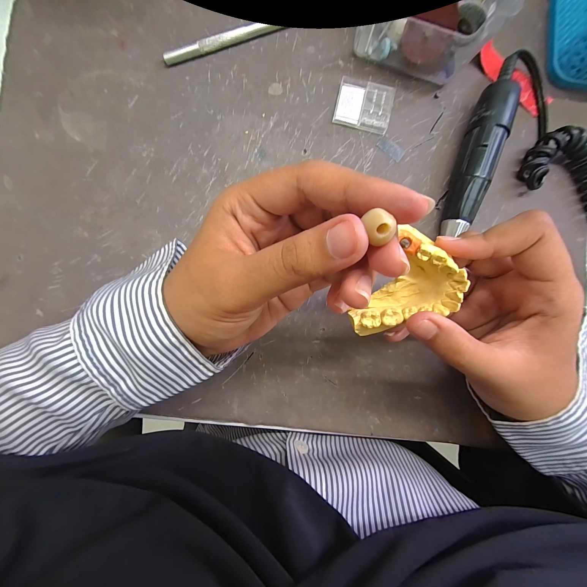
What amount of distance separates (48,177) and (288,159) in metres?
0.19

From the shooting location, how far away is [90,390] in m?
0.14

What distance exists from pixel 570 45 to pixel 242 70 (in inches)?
9.89

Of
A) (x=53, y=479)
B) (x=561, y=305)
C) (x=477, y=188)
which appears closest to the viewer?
(x=561, y=305)

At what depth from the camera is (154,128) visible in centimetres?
20.7

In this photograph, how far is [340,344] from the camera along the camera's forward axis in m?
0.21

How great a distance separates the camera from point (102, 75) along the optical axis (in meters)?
0.21

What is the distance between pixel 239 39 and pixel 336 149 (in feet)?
0.37

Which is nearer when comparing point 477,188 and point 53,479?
point 53,479

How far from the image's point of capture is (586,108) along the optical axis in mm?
218

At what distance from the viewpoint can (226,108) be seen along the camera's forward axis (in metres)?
0.21

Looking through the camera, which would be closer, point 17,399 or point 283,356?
point 17,399

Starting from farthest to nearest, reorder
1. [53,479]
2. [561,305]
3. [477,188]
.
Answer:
[477,188]
[53,479]
[561,305]

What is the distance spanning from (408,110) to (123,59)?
0.763 feet

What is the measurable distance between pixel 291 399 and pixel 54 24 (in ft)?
1.16

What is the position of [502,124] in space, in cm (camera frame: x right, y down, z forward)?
(15.3, -12.3, 18.9)

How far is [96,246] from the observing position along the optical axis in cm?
20.6

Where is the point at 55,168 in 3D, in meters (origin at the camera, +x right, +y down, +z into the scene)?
(-0.187, -0.098, 0.203)

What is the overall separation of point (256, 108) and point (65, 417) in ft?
0.81

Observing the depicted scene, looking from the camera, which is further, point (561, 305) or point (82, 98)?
point (82, 98)

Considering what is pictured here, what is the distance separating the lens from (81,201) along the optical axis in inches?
8.08

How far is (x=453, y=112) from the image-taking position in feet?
0.70

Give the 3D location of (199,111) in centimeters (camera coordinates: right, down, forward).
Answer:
(-7.6, -14.6, 20.8)
